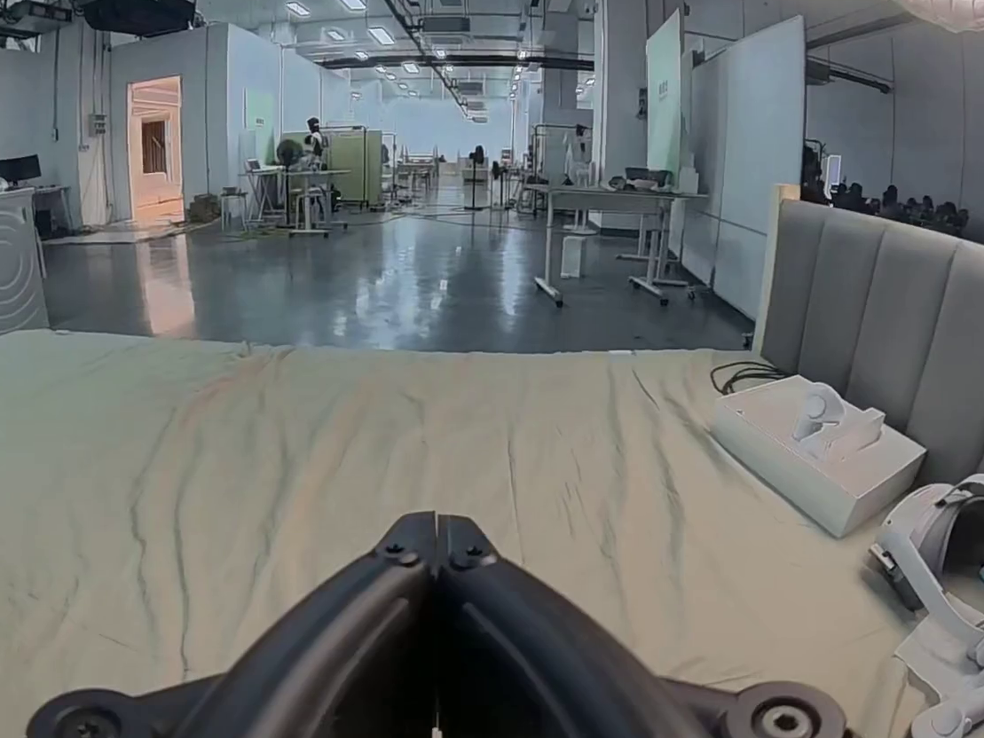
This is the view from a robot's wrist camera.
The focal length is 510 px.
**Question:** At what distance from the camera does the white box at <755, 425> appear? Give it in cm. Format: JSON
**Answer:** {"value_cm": 60.2}

